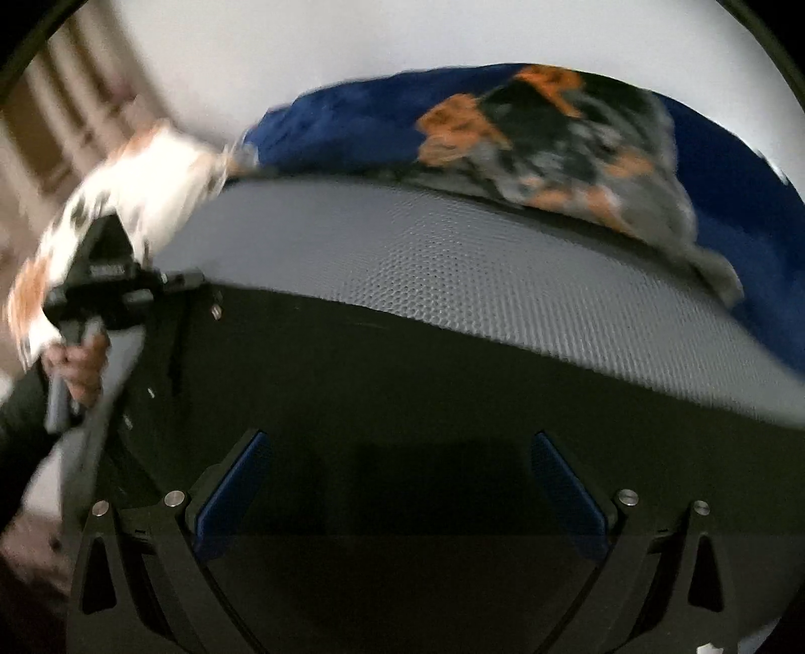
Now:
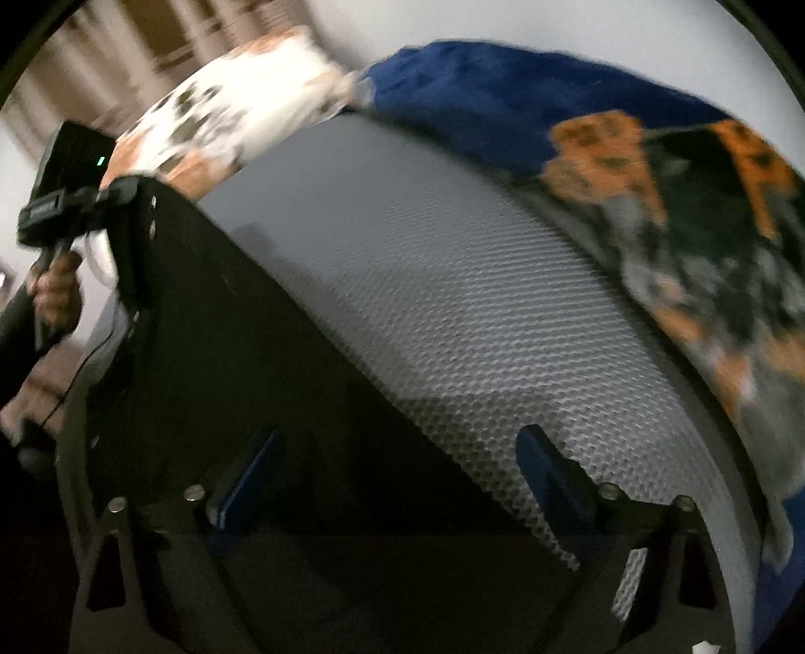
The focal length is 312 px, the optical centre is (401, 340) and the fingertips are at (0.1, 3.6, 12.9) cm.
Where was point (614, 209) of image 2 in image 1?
[475, 154]
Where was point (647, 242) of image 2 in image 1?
[505, 163]
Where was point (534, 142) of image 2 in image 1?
[408, 136]
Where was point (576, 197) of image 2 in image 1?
[448, 159]
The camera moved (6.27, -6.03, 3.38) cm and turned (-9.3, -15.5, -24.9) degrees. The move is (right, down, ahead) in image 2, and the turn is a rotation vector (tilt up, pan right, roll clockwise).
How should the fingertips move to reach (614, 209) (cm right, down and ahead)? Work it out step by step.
Match in image 1: (475, 154)
Lens distortion: too large to triangulate
Depth ≈ 12.5 cm
Right of the camera ≈ 11.3 cm
Down from the camera ≈ -6.9 cm
From the fingertips = (right, down, depth) − fingertips = (11.3, -6.9, 12.5) − (0.1, 3.6, 12.9) = (11.2, -10.5, -0.4) cm
Between the fingers? no
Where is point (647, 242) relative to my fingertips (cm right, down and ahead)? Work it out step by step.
Match in image 1: (505, 163)
Lens distortion: too large to triangulate
Depth ≈ 11.6 cm
Right of the camera ≈ 12.6 cm
Down from the camera ≈ -5.0 cm
From the fingertips = (right, down, depth) − fingertips = (12.6, -5.0, 11.6) − (0.1, 3.6, 12.9) = (12.5, -8.6, -1.3) cm
Between the fingers? no
